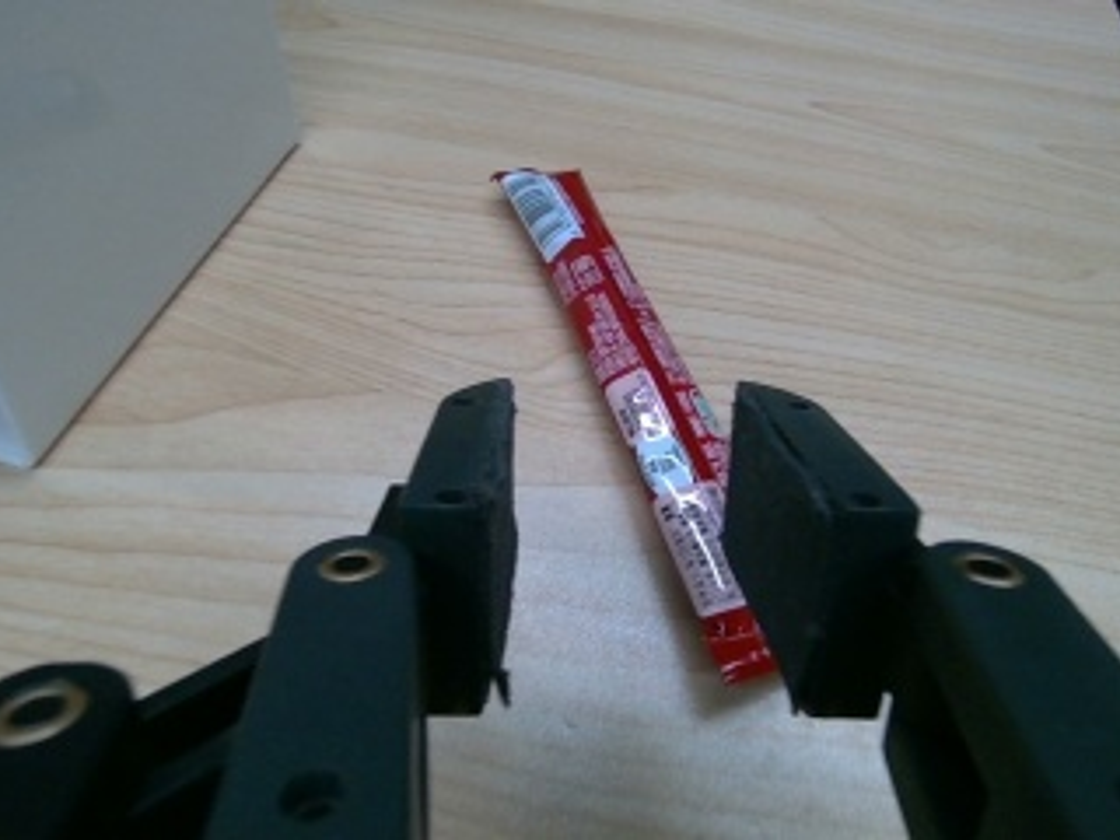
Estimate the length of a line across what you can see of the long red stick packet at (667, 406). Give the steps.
True size ≈ 1.9 cm
Endpoints: (622, 427), (699, 393)
Size in the image = √((699 − 622)² + (427 − 393)²) = 84 px
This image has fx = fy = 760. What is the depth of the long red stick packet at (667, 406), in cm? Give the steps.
Depth = focal length × true size / size in the image = 760 × 1.9 / 84 = 17.2 cm
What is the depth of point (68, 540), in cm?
15.0
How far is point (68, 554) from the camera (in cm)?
14.8
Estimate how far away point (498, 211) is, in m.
0.215
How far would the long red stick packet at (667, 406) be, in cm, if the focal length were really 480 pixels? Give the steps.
Depth = focal length × true size / size in the image = 480 × 1.9 / 84 = 10.9 cm
